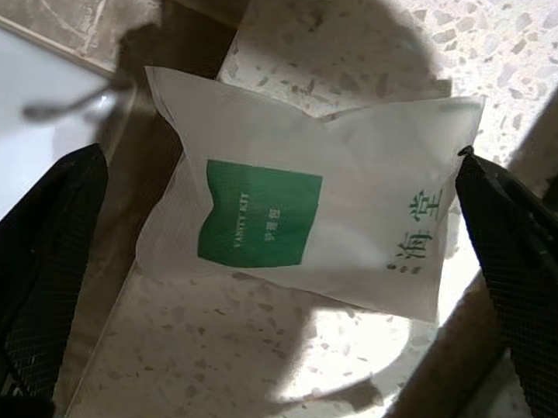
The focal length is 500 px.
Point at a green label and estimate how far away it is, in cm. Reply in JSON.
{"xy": [234, 246], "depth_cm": 15.1}
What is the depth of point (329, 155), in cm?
14.8
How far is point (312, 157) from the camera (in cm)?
14.8
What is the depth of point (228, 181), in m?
0.148
